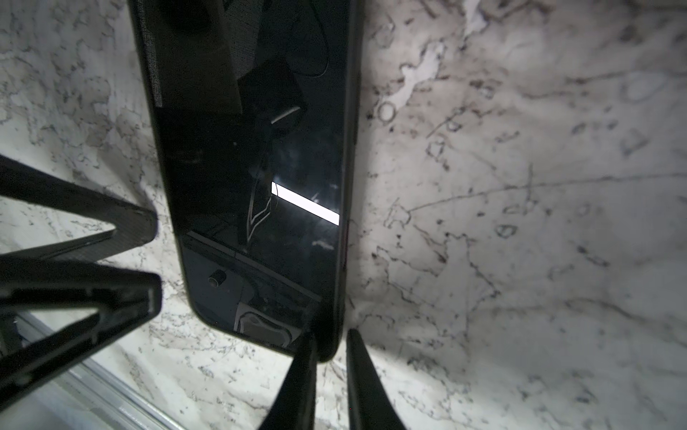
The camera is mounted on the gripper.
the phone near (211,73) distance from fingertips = 4 in
